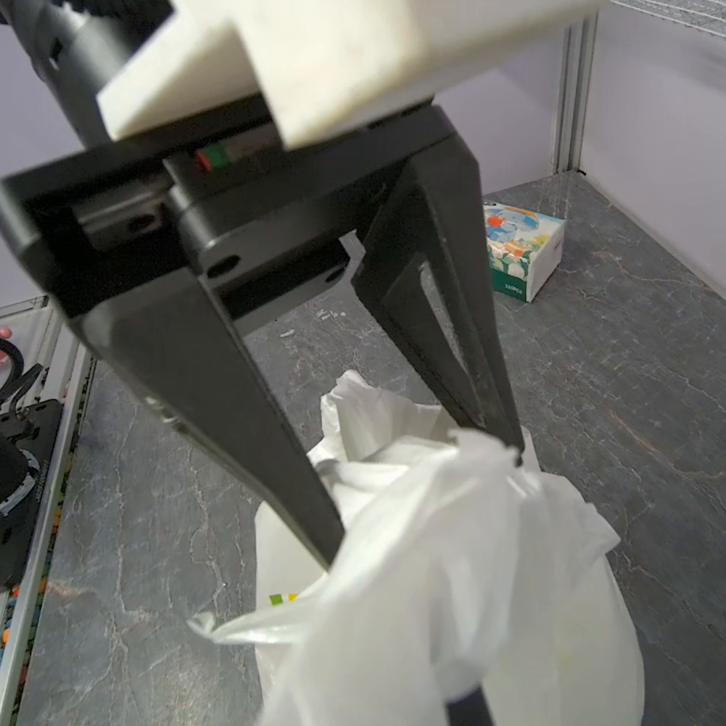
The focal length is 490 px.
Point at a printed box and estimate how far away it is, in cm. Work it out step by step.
Position in the image: (522, 248)
Edges: (508, 296), (527, 209)
Size in pixels = √((527 − 508)² + (296 − 209)²) = 89 px
True size ≈ 10.1 cm
Depth = focal length × true size / size in pixels = 490 × 10.1 / 89 = 55.6 cm
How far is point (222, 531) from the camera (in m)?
0.422
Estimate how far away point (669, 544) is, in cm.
37.4
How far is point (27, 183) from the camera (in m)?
0.086
